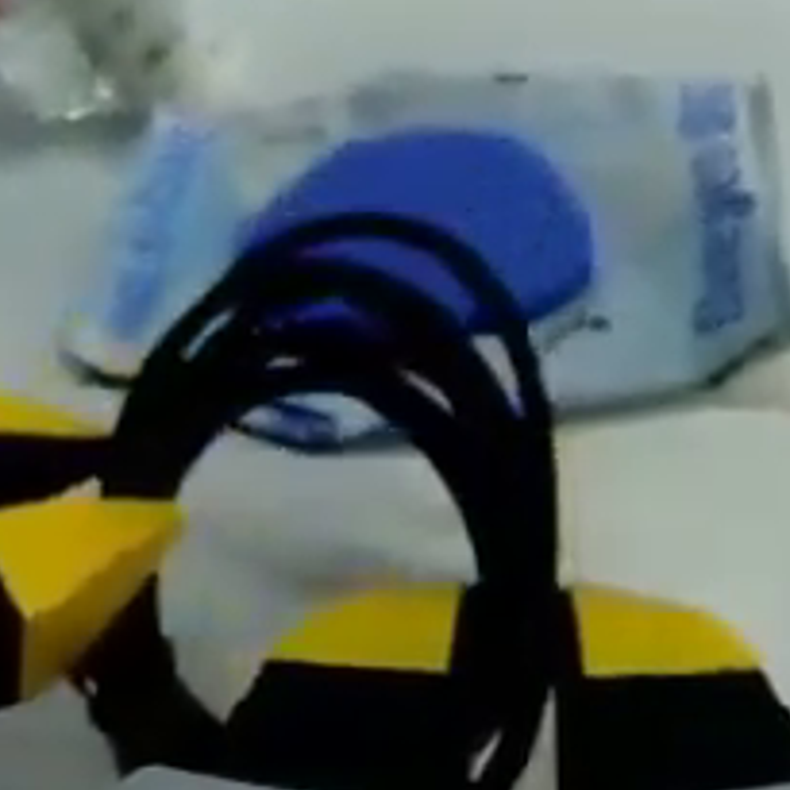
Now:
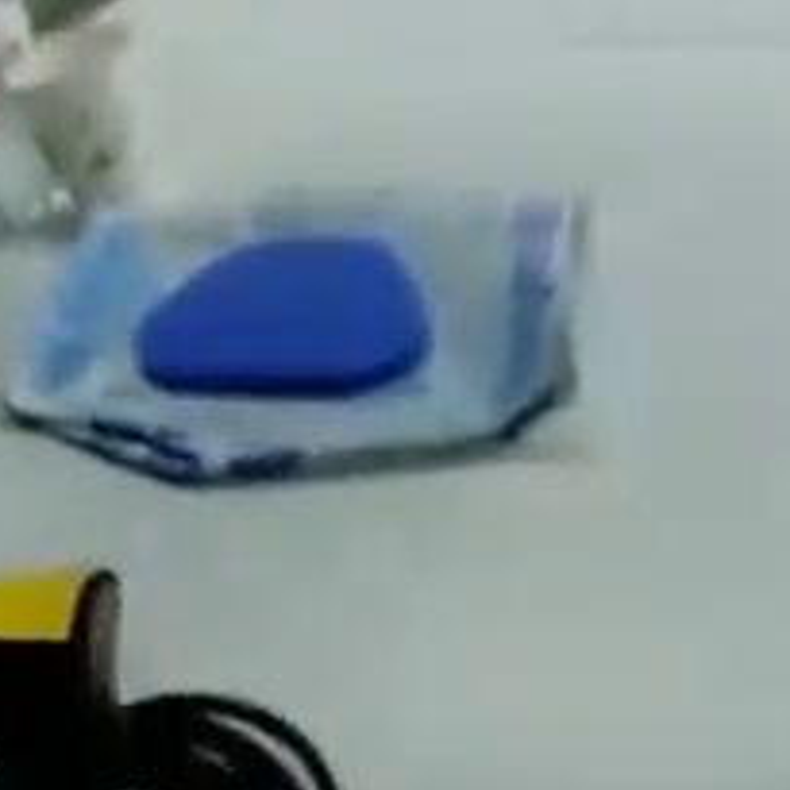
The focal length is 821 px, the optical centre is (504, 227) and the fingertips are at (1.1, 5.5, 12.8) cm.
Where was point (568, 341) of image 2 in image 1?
[780, 266]
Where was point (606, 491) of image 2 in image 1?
out of view
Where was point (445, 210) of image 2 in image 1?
[587, 99]
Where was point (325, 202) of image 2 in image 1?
[436, 91]
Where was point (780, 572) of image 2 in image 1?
out of view
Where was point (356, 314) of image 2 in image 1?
[505, 232]
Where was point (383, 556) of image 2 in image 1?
[601, 531]
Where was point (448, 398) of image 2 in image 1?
[637, 337]
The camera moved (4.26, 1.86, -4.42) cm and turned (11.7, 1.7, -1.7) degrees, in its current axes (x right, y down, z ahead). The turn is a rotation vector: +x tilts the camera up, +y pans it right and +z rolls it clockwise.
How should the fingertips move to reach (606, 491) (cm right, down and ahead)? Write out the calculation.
In image 1: out of view, so can't triangulate
Depth ≈ 21.5 cm
Right of the camera ≈ 2.8 cm
Down from the camera ≈ 7.2 cm
Offset = (right, down, depth) - fingertips = (2.8, 7.2, 21.5) - (1.1, 5.5, 12.8) = (1.7, 1.7, 8.7) cm
Between the fingers? no
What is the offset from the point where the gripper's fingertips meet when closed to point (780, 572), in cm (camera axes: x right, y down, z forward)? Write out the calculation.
In image 1: out of view, so can't triangulate
Depth ≈ 18.5 cm
Right of the camera ≈ 6.9 cm
Down from the camera ≈ 8.7 cm
Offset = (right, down, depth) - fingertips = (6.9, 8.7, 18.5) - (1.1, 5.5, 12.8) = (5.8, 3.2, 5.7) cm
Between the fingers? no
